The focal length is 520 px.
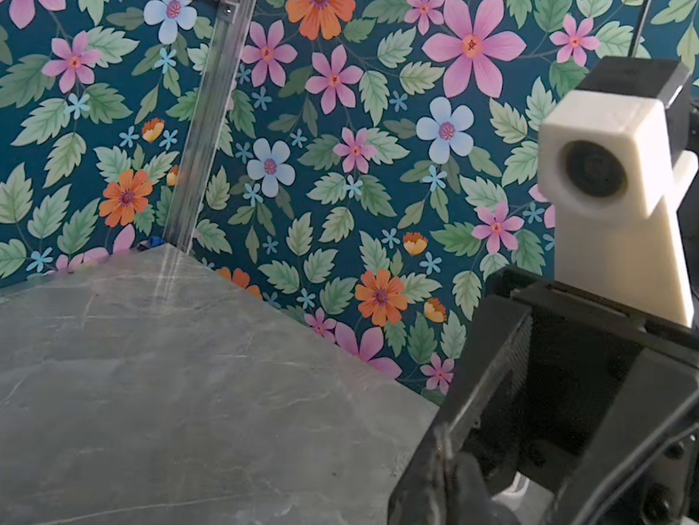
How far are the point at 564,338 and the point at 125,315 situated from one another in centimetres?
65.8

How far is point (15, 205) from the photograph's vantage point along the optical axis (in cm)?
70.4

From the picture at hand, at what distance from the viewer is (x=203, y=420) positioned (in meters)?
0.631

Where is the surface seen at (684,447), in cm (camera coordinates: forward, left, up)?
(14.8, -10.2, -5.3)

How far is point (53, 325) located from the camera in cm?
68.9

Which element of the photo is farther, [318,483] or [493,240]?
[493,240]

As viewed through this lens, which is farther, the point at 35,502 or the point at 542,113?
the point at 542,113

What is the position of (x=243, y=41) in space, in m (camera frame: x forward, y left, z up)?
(0.828, 0.159, 0.328)

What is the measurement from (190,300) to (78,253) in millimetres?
164

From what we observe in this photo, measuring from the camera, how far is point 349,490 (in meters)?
0.601

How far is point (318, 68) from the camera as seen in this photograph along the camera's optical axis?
78.3 centimetres

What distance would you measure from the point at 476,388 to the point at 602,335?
4.9 centimetres

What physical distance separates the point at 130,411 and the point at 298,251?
34.1 cm

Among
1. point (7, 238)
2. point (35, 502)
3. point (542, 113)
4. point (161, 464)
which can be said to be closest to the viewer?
point (35, 502)

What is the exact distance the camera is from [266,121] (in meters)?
0.848

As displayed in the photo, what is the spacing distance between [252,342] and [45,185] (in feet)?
1.020

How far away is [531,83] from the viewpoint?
0.645 meters

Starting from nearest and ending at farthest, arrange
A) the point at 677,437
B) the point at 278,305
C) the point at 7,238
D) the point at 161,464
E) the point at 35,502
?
the point at 677,437 → the point at 35,502 → the point at 161,464 → the point at 7,238 → the point at 278,305

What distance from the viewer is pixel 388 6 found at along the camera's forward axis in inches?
27.90

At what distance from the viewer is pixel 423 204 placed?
763 mm

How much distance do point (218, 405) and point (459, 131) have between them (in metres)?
0.440

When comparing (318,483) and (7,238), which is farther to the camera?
(7,238)

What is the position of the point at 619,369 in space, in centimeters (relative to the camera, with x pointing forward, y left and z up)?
(16.9, -9.3, -3.4)
